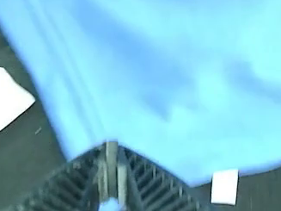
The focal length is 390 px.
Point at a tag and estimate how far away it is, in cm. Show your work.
Position in the image: (225, 188)
Edge pixels: (211, 185), (238, 188)
Apparent size = √((238 − 211)² + (188 − 185)²) = 27 px
Physical size ≈ 1.4 cm
Distance = focal length × physical size / apparent size = 390 × 1.4 / 27 = 20.2 cm
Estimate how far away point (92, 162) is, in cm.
12.0
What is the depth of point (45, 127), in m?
0.20
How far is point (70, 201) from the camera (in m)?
0.10
